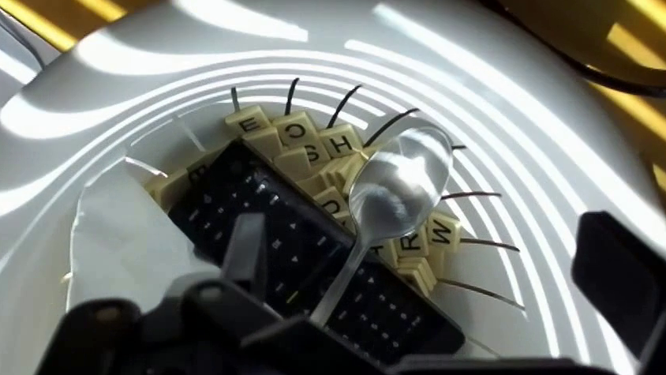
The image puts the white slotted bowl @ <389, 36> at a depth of 187 mm.
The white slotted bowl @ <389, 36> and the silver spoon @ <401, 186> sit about 99 mm from each other.
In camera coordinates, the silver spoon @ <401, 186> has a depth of 273 mm.
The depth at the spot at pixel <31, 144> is 174 mm.
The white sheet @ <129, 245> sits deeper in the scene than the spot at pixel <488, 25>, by 80 mm.
